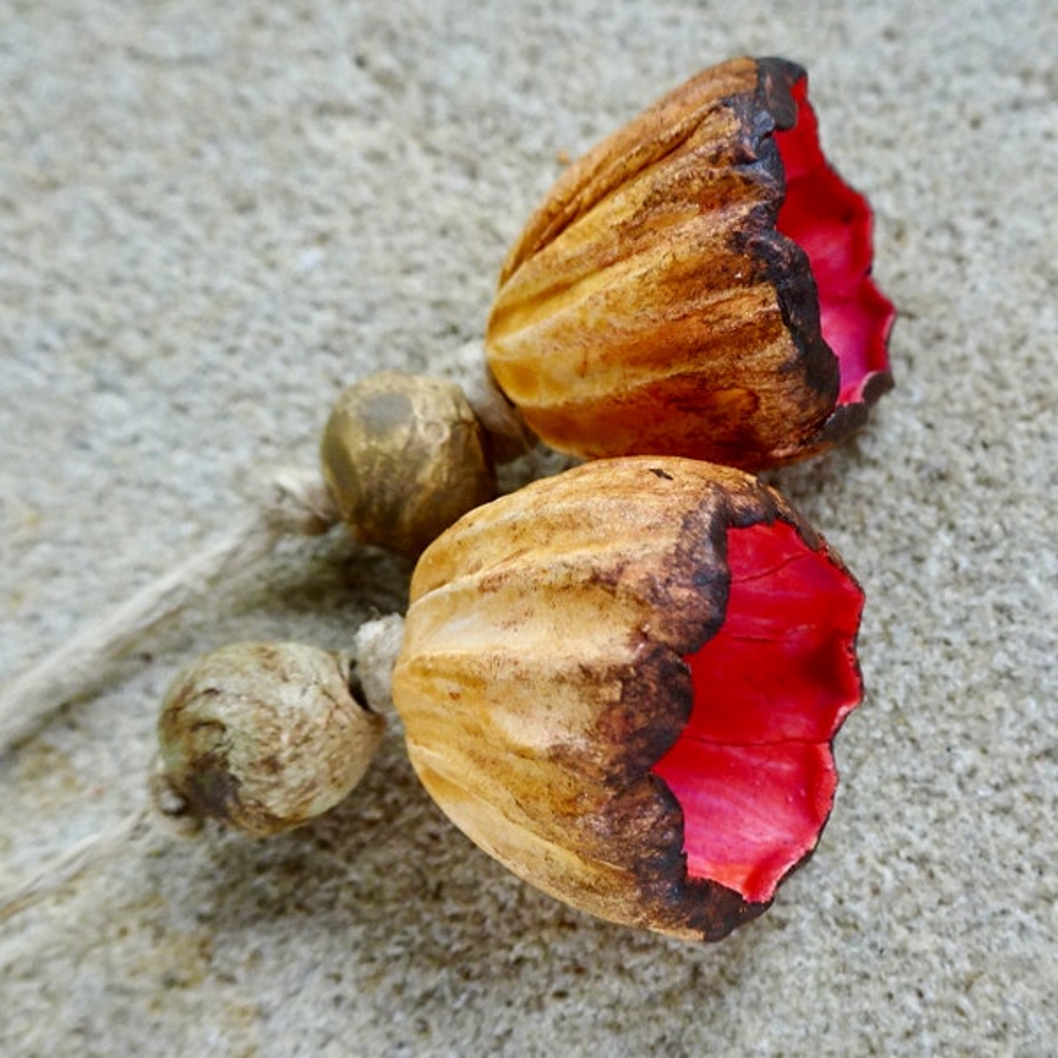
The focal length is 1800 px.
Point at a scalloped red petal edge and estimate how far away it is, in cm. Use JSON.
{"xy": [834, 254], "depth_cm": 9.1}
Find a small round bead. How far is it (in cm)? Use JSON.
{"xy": [261, 737], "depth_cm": 8.3}
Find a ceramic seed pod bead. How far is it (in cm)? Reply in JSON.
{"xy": [633, 686], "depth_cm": 7.3}
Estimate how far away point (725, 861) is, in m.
0.080
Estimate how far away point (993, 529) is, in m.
0.094
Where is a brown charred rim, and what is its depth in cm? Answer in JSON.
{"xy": [676, 709], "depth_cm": 7.3}
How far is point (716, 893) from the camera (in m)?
0.077
